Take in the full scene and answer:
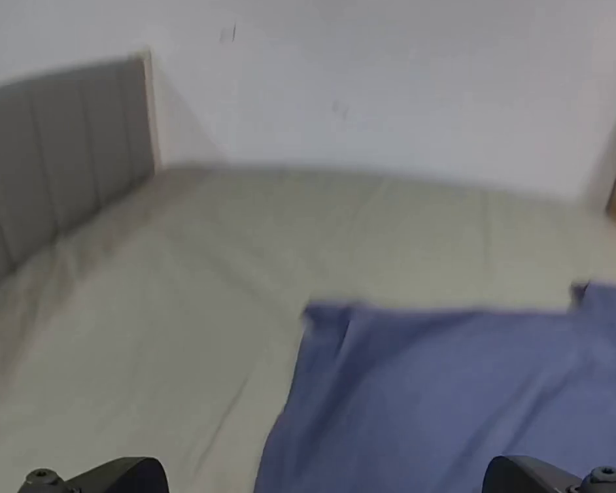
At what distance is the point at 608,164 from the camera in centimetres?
93.5

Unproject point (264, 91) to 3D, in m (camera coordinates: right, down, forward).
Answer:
(-0.131, -0.463, 1.043)

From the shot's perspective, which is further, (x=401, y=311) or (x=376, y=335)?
(x=401, y=311)

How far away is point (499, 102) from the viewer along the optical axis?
3.077ft

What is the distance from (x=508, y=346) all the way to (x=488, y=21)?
2.951 feet

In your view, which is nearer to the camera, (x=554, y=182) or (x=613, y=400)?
(x=613, y=400)

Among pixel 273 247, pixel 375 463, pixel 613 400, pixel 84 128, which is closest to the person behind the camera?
pixel 375 463

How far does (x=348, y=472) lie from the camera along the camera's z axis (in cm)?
28.5

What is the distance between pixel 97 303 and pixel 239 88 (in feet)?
2.583

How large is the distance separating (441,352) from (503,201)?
0.668m

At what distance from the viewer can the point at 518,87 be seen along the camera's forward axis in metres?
0.905

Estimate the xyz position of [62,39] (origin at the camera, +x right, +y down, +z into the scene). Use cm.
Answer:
(-87.2, -76.2, 101.5)

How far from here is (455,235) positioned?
0.707 m

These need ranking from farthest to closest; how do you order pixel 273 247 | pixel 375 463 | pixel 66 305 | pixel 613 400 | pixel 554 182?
pixel 554 182 → pixel 273 247 → pixel 66 305 → pixel 613 400 → pixel 375 463

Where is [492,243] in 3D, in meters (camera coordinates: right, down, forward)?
(0.366, -0.013, 0.681)

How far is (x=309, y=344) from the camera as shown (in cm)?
40.4

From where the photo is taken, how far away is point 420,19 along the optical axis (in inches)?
34.49

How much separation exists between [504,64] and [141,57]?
1.056 m

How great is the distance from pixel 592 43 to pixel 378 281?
1.016m

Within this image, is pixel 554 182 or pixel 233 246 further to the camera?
pixel 554 182

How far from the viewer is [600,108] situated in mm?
864

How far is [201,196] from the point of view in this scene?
88.6cm

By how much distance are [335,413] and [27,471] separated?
0.330 m
